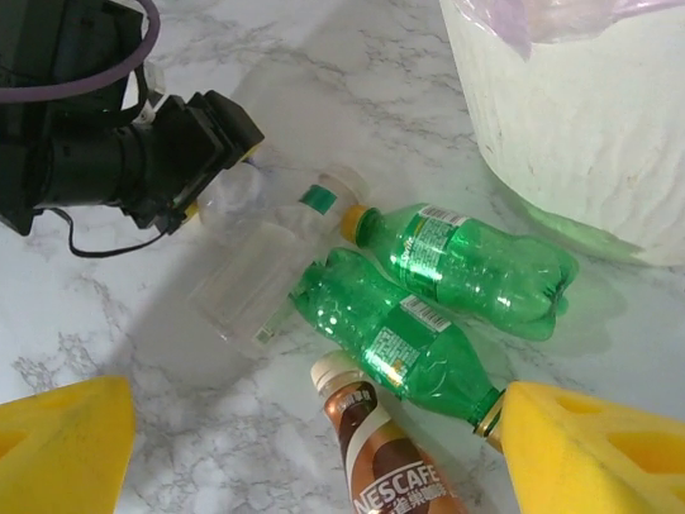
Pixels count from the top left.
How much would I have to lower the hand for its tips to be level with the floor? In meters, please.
0.265
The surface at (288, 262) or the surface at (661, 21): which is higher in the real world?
surface at (661, 21)
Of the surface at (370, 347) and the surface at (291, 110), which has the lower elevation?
surface at (291, 110)
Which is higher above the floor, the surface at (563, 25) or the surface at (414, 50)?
surface at (563, 25)
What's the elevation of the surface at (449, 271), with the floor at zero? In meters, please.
0.056
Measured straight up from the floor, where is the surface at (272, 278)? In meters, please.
0.047
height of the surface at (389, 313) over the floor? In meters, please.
0.059
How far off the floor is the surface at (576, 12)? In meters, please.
0.234
